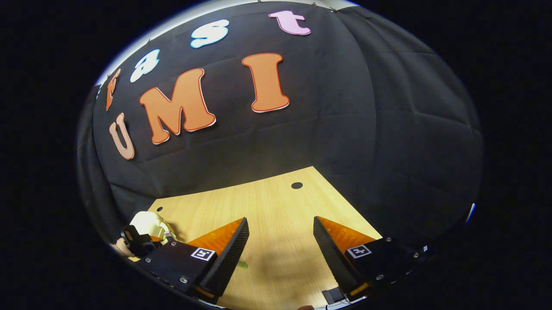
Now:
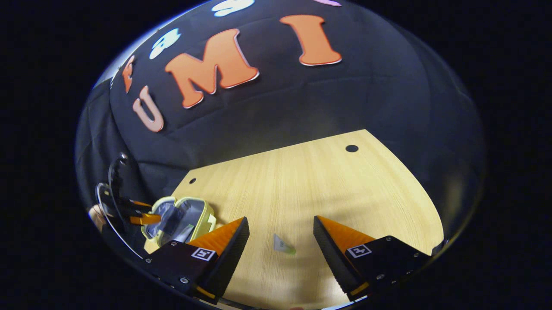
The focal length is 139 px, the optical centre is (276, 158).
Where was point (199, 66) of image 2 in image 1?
[167, 106]
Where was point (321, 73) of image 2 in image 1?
[271, 119]
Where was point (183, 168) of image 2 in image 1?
[151, 196]
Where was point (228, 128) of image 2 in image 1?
[190, 166]
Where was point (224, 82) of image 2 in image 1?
[186, 125]
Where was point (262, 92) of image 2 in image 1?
[219, 136]
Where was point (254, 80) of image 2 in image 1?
[211, 126]
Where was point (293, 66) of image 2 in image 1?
[246, 112]
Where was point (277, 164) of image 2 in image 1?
[232, 199]
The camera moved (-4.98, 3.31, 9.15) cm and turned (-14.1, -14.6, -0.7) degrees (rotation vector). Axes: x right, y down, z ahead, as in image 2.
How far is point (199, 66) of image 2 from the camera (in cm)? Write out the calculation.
In image 1: (167, 106)
Lens distortion: too large to triangulate
Depth ≈ 34.3 cm
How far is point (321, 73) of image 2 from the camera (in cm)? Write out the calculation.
In image 1: (271, 119)
Lens distortion: too large to triangulate
Depth ≈ 39.8 cm
